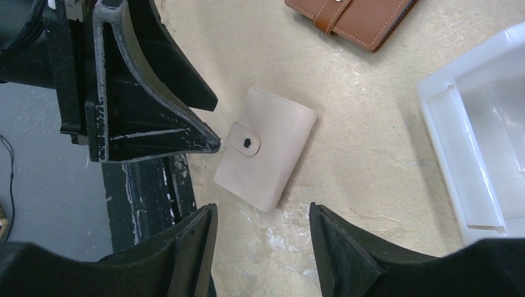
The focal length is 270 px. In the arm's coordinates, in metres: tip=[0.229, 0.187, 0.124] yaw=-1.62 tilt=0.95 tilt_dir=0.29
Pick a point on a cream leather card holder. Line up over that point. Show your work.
Cream leather card holder: pixel (269, 134)
Spot straight below the gripper: (317, 186)
Offset right in the picture ≈ -0.042 m
Offset up in the picture ≈ 0.049 m
Picture right, in the arm's axes = (cos(yaw), sin(yaw)) = (cos(-1.62), sin(-1.62)) = (-0.049, -0.999)
Picture up, in the arm's axes = (-sin(yaw), cos(yaw)) = (0.999, -0.049)
Move = offset right * picture right + offset up * picture up = -0.042 * (-0.049, -0.999) + 0.049 * (0.999, -0.049) = (0.051, 0.040) m
New position = tip + move = (0.229, 0.187) + (0.051, 0.040) = (0.280, 0.227) m
Length of the move = sqrt(0.051^2 + 0.040^2) = 0.065 m
Lined up to begin with (within 0.02 m)? 0.065 >= 0.02, so no
